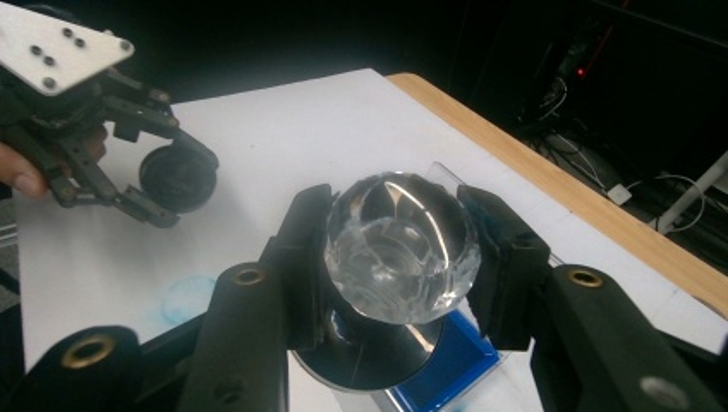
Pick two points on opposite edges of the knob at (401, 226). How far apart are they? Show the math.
Actual size ≈ 3.5 cm
Edges: (401, 174), (401, 323)
Size in the image = 323 - 174 = 149 px
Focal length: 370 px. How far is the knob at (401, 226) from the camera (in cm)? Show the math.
Depth = focal length · actual size / size in the image = 370 · 3.5 / 149 = 8.7 cm
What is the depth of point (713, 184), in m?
1.331
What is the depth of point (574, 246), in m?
0.386
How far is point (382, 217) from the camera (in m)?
0.088
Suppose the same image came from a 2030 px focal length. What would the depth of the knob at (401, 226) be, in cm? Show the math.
Depth = focal length · actual size / size in the image = 2030 · 3.5 / 149 = 47.7 cm
